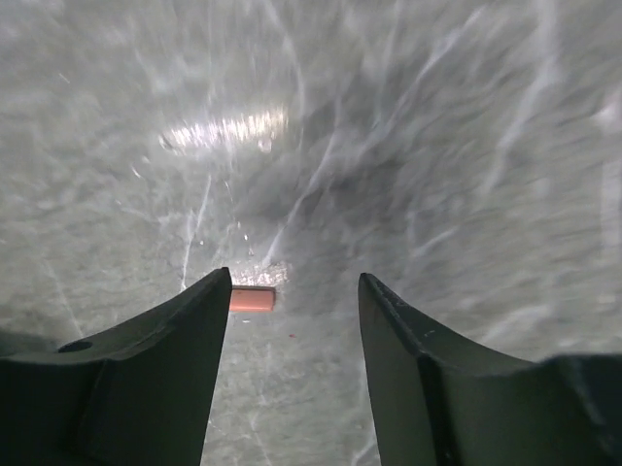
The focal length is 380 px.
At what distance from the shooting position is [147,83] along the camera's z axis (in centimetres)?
19.1

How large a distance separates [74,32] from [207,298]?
0.162 meters

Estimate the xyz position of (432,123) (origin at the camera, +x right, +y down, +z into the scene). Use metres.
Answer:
(0.063, -0.058, 0.195)

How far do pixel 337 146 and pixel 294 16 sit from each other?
0.214ft

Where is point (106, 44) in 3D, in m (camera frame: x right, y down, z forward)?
(-0.101, -0.095, 0.186)

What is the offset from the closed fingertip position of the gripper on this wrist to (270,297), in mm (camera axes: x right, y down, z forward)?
(-17, 18, 71)

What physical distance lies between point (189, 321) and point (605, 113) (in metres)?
0.223

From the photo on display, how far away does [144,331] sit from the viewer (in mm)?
86

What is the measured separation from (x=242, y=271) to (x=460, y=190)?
0.128 metres

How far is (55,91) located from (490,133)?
22.5 centimetres

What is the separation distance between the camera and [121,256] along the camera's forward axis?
21.7 centimetres

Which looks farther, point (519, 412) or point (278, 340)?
point (278, 340)

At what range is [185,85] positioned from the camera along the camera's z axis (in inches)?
7.54

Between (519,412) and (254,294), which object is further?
(254,294)

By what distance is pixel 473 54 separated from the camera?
0.186 meters

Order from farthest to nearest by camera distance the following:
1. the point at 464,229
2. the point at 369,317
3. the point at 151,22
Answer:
the point at 464,229, the point at 151,22, the point at 369,317

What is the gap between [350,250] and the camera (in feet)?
0.703

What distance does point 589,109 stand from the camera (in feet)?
0.630

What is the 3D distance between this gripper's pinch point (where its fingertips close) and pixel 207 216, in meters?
0.084

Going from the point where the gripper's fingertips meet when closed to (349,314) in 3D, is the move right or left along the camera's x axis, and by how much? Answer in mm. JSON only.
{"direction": "right", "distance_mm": 29}

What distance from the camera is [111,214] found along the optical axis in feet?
0.689

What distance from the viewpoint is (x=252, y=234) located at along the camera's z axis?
212 millimetres

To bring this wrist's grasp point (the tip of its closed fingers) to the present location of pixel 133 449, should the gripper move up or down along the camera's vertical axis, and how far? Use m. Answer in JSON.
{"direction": "down", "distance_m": 0.024}

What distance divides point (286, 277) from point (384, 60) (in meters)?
0.126

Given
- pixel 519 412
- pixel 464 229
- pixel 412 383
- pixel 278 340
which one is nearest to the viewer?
pixel 519 412

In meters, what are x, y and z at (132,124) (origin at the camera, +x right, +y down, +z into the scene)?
(-0.092, -0.058, 0.197)

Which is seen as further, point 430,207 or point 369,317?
point 430,207
